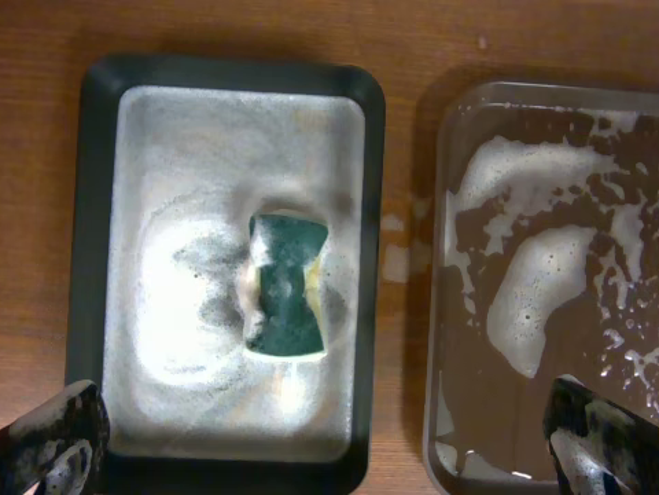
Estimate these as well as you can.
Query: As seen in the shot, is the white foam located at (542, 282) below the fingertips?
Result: No
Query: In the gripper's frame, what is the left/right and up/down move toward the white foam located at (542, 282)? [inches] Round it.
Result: Right 6 in / down 4 in
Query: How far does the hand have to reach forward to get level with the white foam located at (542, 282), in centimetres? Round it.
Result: 21 cm
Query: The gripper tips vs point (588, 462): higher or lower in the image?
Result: Higher
